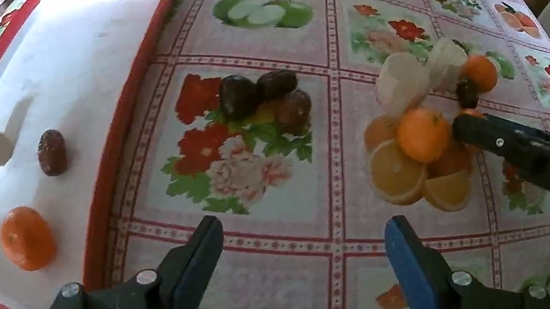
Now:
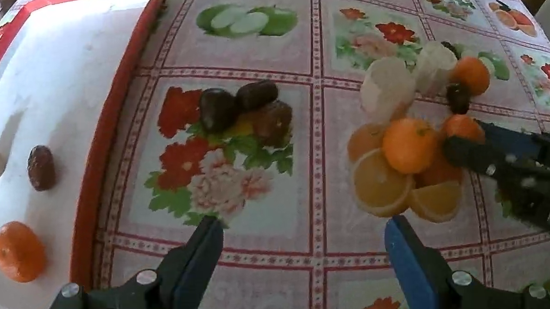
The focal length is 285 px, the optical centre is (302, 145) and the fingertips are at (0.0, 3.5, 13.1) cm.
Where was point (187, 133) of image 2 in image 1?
[206, 119]
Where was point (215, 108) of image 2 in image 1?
[235, 95]
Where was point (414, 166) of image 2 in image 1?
[427, 156]
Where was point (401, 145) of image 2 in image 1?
[415, 135]
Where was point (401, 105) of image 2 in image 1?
[415, 99]
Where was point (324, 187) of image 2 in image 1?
[342, 175]
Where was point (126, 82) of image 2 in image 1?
[142, 69]
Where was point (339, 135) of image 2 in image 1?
[356, 125]
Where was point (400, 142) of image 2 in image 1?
[414, 133]
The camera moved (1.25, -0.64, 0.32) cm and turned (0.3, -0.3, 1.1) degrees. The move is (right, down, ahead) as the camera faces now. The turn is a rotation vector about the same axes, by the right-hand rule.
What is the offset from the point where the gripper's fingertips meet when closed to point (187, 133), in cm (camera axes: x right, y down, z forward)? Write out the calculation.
In image 1: (206, 119)
Lens distortion: too large to triangulate
Estimated depth ≈ 16.9 cm
Right of the camera ≈ -7.2 cm
Down from the camera ≈ -0.7 cm
From the fingertips = (right, down, depth) - fingertips = (-7.2, -0.7, 16.9) - (0.0, 3.5, 13.1) = (-7.2, -4.2, 3.8) cm
Between the fingers? no
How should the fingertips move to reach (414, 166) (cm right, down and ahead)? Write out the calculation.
In image 1: (427, 156)
Lens distortion: too large to triangulate
Estimated depth ≈ 16.2 cm
Right of the camera ≈ 6.7 cm
Down from the camera ≈ 1.3 cm
From the fingertips = (right, down, depth) - fingertips = (6.7, 1.3, 16.2) - (0.0, 3.5, 13.1) = (6.7, -2.2, 3.1) cm
Between the fingers? no
